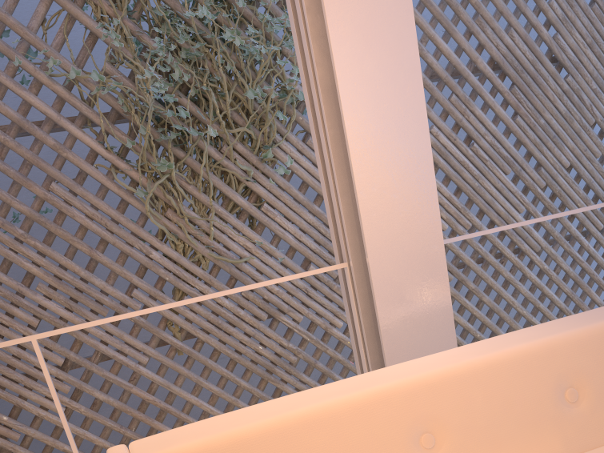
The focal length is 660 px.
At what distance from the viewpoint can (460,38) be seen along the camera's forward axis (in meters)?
3.27

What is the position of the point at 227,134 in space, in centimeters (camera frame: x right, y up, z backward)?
(-27, 30, -276)

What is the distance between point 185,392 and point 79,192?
0.77m

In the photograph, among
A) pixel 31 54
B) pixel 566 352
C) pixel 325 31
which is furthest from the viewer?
pixel 31 54

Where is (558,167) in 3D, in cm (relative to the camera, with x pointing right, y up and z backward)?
(122, 26, -346)

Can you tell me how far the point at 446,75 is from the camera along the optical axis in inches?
127

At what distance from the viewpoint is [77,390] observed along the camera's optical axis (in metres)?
2.51

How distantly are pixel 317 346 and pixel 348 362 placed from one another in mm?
159

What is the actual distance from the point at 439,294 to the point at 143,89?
6.25ft

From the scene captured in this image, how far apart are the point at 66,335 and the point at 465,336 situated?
7.23 feet

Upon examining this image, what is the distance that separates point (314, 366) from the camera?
2848 millimetres

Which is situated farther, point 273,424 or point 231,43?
point 231,43

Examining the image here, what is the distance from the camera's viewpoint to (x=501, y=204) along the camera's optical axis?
10.9 ft

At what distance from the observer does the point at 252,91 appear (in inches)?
111

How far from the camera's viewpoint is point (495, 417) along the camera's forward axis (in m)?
0.82

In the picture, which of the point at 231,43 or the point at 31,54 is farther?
the point at 231,43

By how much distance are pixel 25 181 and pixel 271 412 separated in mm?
1943

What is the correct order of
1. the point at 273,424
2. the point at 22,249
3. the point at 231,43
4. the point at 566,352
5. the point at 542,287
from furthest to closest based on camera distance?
the point at 542,287 > the point at 231,43 > the point at 22,249 > the point at 566,352 > the point at 273,424

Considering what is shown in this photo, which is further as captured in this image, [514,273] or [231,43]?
[514,273]

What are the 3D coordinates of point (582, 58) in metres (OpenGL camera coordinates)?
(1.29, 0.71, -3.55)

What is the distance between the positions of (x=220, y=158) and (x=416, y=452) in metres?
2.11

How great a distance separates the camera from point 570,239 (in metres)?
3.57

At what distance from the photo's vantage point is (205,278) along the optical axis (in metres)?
2.71
